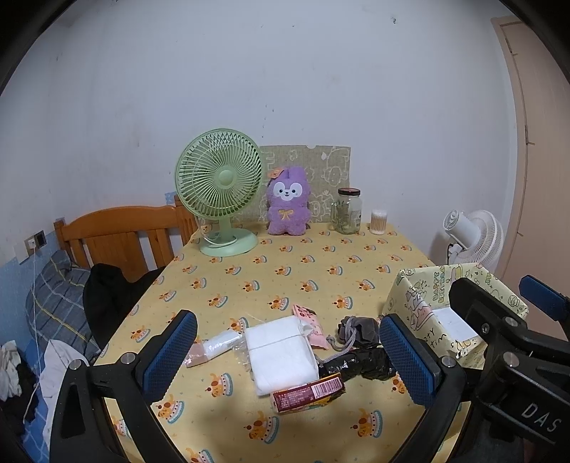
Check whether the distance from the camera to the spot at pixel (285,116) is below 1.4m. Yep
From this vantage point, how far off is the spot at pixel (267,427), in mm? 182mm.
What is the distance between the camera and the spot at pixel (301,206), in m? The spot at pixel (301,206) sits about 0.674m away.
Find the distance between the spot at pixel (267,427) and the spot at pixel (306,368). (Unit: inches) Roughly 3.4in.
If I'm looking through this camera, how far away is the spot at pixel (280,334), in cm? Somewhere near 24.5cm.
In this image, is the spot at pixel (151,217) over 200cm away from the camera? Nope
